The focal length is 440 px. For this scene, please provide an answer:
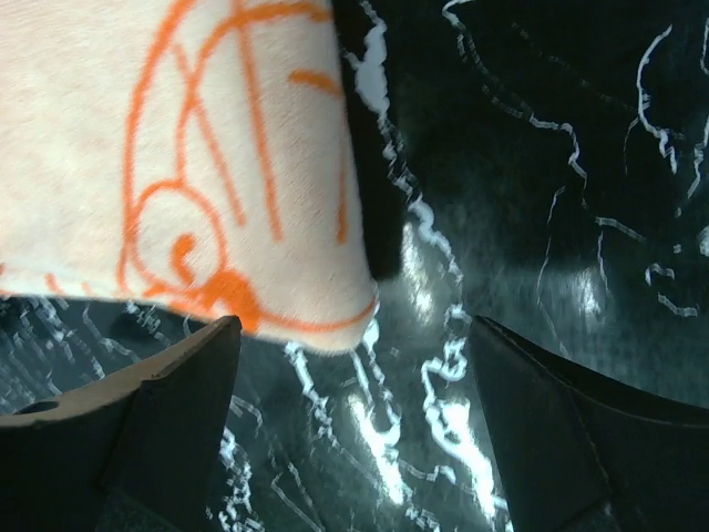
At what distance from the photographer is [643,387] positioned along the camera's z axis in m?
0.168

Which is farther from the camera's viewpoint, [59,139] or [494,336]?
[59,139]

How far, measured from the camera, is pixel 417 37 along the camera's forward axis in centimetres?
14.1

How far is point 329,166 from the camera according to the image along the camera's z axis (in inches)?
5.87

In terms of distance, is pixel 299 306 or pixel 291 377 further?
pixel 291 377

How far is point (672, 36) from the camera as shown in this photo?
0.387 feet

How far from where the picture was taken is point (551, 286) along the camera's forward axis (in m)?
0.163

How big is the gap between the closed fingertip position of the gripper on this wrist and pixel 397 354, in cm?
6.4

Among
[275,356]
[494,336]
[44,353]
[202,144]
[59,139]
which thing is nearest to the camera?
[494,336]

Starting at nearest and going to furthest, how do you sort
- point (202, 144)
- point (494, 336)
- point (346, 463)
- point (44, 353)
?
point (494, 336), point (202, 144), point (346, 463), point (44, 353)

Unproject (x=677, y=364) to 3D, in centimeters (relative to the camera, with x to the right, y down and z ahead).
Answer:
(11.8, 3.5, 15.9)

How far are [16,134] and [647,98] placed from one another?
261 mm

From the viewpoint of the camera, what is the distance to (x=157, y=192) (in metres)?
0.182

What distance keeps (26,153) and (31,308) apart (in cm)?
15.4

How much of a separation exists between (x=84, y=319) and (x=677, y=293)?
331 mm

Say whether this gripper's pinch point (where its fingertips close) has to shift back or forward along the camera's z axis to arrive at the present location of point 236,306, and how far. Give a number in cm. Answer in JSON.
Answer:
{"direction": "forward", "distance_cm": 3.5}

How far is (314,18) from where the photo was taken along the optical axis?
127 millimetres

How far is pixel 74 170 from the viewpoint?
199 millimetres

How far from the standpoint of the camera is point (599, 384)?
0.287 feet

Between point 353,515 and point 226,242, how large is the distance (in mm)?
210

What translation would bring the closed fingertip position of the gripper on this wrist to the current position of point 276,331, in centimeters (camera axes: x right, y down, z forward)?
(-3.3, 0.6, 3.3)

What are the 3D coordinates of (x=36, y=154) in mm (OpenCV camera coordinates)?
(-155, -56, 205)

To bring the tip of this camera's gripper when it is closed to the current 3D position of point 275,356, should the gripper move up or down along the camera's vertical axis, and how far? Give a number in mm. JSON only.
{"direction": "down", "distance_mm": 28}

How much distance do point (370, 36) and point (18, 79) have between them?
6.21 inches

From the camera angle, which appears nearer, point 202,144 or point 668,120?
point 668,120

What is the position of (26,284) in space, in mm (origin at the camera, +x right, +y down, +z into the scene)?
(-199, 8, 256)

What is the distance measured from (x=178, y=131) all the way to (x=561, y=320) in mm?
164
